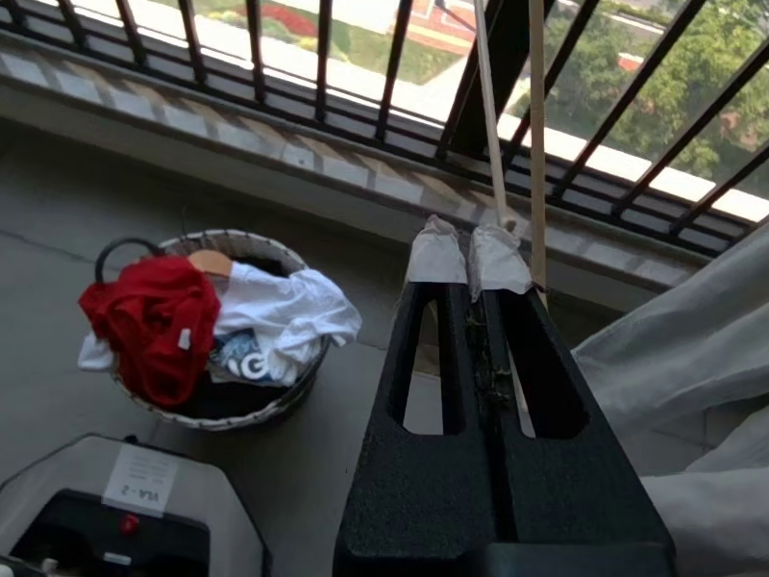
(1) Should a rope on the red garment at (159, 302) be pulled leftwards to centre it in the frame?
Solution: No.
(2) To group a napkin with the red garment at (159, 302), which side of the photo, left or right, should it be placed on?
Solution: Left.
